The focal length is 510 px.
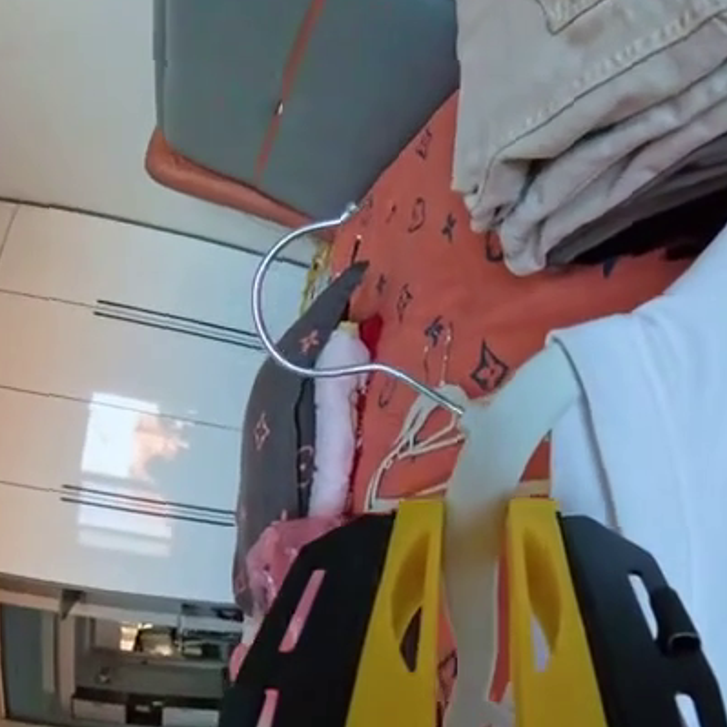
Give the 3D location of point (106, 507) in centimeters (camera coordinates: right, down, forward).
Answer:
(-120.1, 59.3, 218.7)

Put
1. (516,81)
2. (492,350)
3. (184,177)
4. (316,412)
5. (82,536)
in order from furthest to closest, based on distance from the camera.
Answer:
(82,536)
(184,177)
(316,412)
(492,350)
(516,81)

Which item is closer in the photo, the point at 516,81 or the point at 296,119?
the point at 516,81

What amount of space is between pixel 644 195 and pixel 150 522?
2.411 m

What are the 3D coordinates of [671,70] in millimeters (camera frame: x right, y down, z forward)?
(135, -149, 202)

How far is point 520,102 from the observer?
11.70 inches

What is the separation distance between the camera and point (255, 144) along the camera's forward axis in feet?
4.052

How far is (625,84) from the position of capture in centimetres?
22.4

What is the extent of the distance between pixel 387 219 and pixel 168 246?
163.5 cm

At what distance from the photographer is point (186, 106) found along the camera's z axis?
117.8cm

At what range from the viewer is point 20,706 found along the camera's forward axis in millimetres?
2319

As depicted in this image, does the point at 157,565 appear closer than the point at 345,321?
No

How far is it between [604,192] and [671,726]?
12.35 inches

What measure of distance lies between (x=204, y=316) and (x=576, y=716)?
246.4 cm

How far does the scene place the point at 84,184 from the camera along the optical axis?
2.059 meters

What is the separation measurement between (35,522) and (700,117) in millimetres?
2633

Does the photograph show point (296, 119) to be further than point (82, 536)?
No

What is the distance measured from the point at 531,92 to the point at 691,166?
0.105m

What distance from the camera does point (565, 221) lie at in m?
0.334

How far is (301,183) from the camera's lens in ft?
4.386

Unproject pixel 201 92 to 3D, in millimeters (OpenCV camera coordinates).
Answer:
(-381, -624, 1107)

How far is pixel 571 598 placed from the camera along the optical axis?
0.075 m

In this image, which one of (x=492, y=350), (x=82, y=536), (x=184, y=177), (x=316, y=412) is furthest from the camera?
(x=82, y=536)
